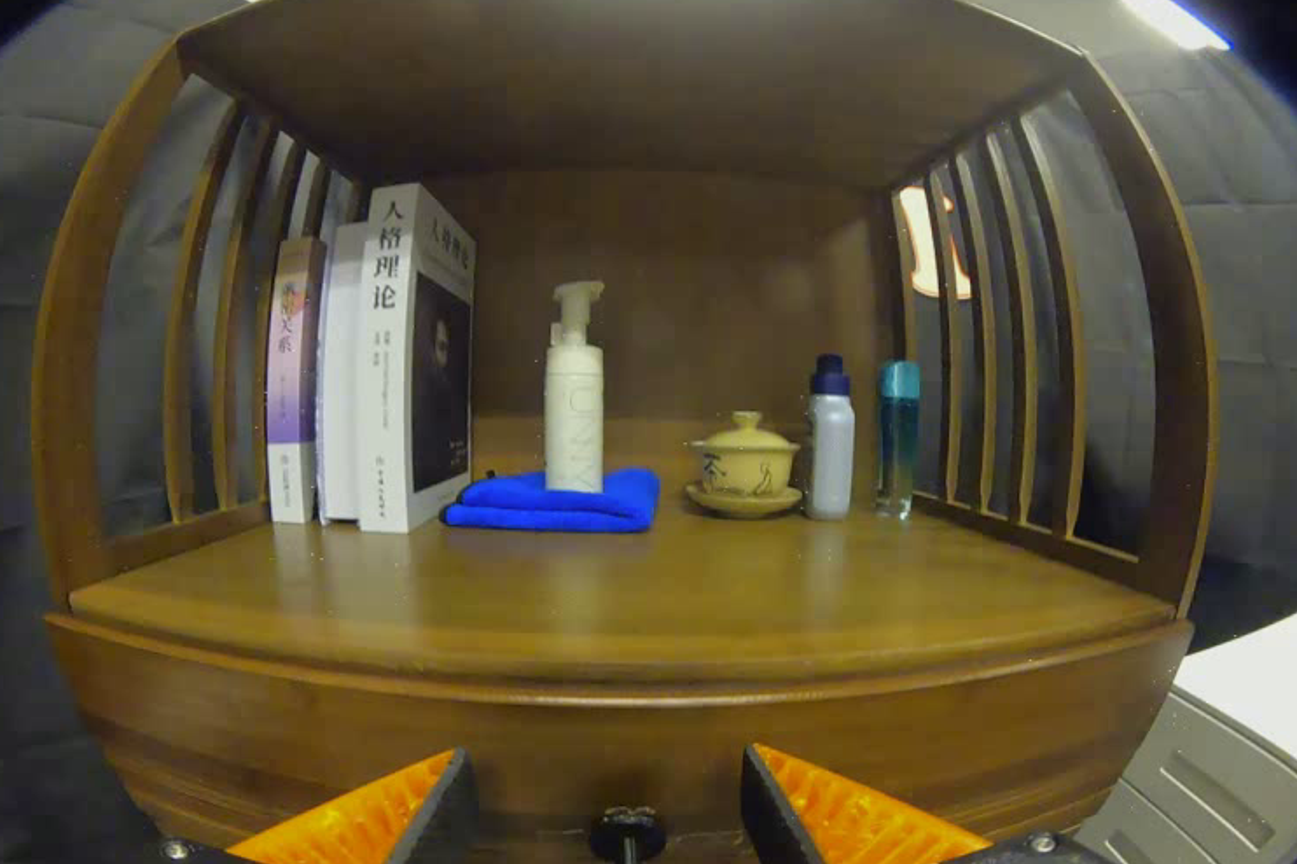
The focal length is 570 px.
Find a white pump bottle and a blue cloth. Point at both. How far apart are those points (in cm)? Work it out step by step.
White pump bottle: at (570, 359), depth ~ 39.6 cm
Blue cloth: at (509, 499), depth ~ 37.5 cm
Offset in the image plane ~ 12.2 cm
Depth offset = 39.6 - 37.5 = 2.1 cm
Straight-line distance = sqrt(offset in the image plane**2 + depth offset**2) = sqrt(12.2**2 + 2.1**2) = 12.4 cm
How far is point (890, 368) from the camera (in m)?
0.41
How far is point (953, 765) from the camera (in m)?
0.17
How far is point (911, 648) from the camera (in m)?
0.18
